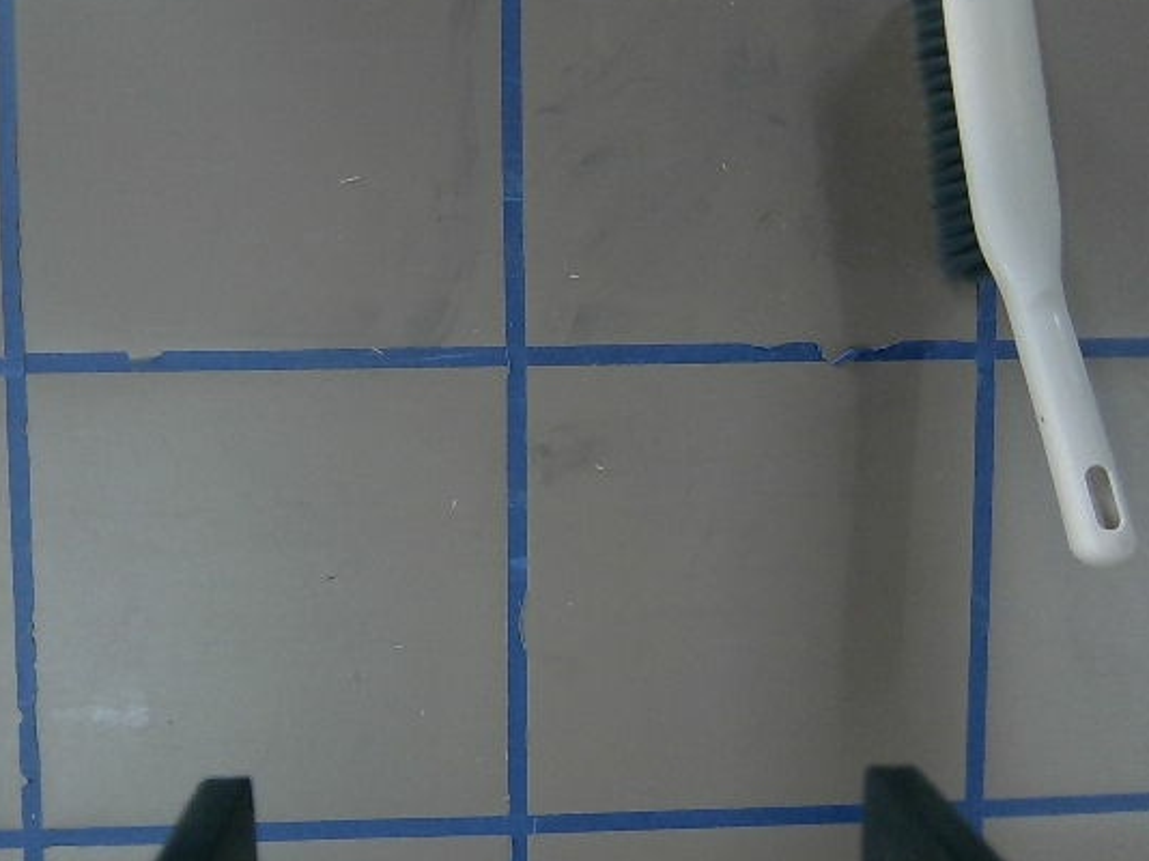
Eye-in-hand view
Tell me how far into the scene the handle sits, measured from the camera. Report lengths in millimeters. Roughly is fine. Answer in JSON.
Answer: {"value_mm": 421}
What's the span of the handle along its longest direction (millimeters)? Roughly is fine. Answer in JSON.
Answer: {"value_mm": 120}
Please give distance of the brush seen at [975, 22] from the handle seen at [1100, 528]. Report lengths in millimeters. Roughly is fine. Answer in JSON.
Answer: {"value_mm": 225}
